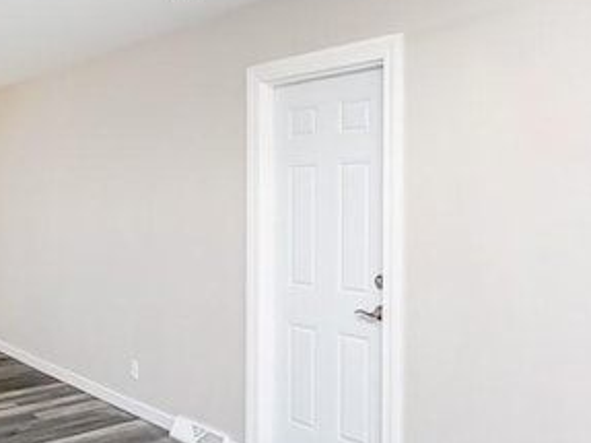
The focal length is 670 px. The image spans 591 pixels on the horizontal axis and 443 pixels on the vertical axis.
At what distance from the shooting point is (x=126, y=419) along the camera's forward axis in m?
4.39

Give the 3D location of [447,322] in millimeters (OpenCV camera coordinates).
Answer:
(619, 414, 2749)

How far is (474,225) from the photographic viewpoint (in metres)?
2.67

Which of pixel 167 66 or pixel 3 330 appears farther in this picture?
pixel 3 330

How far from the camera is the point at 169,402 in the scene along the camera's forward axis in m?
4.20

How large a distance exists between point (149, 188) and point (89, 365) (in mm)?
1565

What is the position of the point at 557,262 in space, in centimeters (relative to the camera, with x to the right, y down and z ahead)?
(94, 15, 244)

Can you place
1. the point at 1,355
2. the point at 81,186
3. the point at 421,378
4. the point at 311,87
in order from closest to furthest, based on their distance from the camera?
1. the point at 421,378
2. the point at 311,87
3. the point at 81,186
4. the point at 1,355

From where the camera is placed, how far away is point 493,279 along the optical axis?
103 inches

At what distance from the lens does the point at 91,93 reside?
196 inches

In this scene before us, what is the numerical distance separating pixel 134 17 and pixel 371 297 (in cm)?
212

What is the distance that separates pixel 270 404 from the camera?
11.9ft

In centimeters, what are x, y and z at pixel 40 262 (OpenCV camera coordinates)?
(-217, 35, 562)

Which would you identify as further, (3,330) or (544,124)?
(3,330)

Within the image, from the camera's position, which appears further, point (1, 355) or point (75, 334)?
point (1, 355)

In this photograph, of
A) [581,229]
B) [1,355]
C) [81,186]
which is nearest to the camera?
[581,229]

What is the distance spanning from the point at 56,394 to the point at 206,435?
5.40 feet

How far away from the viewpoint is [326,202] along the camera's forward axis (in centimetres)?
336

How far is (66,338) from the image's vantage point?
17.3 ft

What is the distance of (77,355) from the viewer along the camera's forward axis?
514 cm

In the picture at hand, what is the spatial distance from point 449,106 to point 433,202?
396mm

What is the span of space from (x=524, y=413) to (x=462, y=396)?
26 centimetres

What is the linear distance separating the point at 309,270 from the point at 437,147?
101 cm
